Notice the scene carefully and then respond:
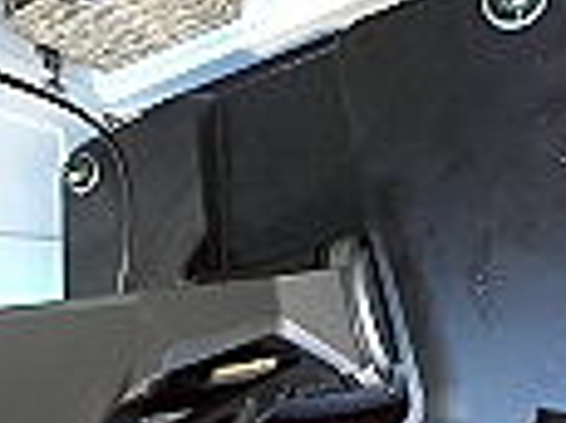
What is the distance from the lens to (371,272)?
35.4 centimetres

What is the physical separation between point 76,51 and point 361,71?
55.1 centimetres

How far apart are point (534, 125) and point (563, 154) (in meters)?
0.036

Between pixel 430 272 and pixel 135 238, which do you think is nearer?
pixel 430 272

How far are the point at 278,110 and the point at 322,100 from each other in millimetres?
60

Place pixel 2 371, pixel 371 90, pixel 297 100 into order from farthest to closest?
1. pixel 297 100
2. pixel 371 90
3. pixel 2 371

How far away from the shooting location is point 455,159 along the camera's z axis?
0.390m

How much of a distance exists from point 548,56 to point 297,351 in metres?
0.341

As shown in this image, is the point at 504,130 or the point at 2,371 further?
the point at 504,130

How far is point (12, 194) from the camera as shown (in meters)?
0.668

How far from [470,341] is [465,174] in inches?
5.87

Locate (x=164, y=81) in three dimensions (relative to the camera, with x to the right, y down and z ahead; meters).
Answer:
(-0.218, -0.243, 0.826)

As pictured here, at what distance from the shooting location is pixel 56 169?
29.20 inches

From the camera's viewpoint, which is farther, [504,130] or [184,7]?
[184,7]

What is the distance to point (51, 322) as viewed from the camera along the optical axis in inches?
4.86

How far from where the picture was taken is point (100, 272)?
55.4cm

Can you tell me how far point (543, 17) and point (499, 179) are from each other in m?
0.159

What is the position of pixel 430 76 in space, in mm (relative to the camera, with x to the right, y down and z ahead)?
(147, -134, 418)

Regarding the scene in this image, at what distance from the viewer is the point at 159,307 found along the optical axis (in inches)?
6.50

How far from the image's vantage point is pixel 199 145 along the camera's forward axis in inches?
21.02

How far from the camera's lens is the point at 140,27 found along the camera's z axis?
729 mm

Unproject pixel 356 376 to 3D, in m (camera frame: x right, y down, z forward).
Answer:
(0.055, 0.123, 0.313)

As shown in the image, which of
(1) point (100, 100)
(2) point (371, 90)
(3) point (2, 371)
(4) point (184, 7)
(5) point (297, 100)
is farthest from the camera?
(1) point (100, 100)
